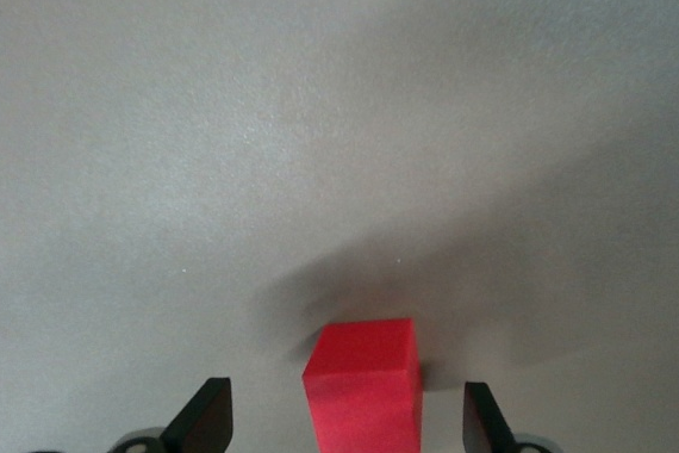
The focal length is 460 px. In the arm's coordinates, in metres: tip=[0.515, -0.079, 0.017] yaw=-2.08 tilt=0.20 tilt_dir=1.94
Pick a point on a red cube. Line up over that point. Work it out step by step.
Red cube: at (361, 378)
Going straight down, the gripper lands at: (347, 415)
Offset right in the picture ≈ 0.006 m
Offset up in the picture ≈ 0.017 m
Picture right, in the arm's axes = (cos(yaw), sin(yaw)) = (cos(-2.08), sin(-2.08)) = (-0.487, -0.873)
Picture up, in the arm's axes = (-sin(yaw), cos(yaw)) = (0.873, -0.487)
Move = offset right × picture right + offset up × picture up = 0.006 × (-0.487, -0.873) + 0.017 × (0.873, -0.487) = (0.012, -0.014) m
Target = tip + move = (0.515, -0.079) + (0.012, -0.014) = (0.527, -0.093) m
Length of the move = √(0.012² + (-0.014)²) = 0.018 m
Lined up to begin with (within 0.02 m)? 0.018 < 0.02, so yes
